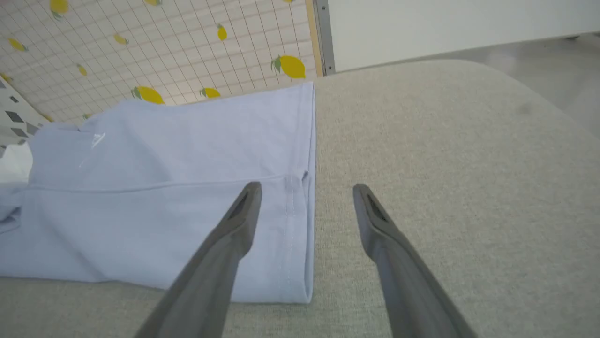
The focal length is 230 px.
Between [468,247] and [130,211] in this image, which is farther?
[130,211]

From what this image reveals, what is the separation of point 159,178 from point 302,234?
0.182m

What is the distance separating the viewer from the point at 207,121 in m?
0.330

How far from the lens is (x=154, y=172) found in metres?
0.264

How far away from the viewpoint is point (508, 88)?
0.281 meters

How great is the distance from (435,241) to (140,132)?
0.379m

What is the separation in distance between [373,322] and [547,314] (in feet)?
0.316

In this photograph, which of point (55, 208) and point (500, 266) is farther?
point (55, 208)

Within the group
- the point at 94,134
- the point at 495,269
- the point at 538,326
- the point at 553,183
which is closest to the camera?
the point at 538,326

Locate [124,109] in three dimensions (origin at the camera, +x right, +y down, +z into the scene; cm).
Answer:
(-27.8, -9.2, 35.6)

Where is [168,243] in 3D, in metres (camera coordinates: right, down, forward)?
(-0.113, 0.064, 0.194)

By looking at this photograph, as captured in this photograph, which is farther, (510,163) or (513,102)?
(513,102)

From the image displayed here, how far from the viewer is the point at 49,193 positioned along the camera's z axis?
0.277m

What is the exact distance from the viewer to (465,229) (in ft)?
0.529

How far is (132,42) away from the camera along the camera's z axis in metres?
0.784

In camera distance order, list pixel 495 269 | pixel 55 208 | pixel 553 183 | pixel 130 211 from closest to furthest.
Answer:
pixel 495 269
pixel 553 183
pixel 130 211
pixel 55 208

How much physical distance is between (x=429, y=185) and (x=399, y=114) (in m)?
0.106

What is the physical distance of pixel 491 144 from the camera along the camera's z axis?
21.3cm

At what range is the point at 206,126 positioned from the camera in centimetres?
32.2

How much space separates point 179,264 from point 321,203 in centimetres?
12.2

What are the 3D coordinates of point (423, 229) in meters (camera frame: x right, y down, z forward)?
(0.088, 0.044, 0.166)

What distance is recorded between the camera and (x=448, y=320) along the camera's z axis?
0.177ft

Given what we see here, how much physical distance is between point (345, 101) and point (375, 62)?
82.1 centimetres
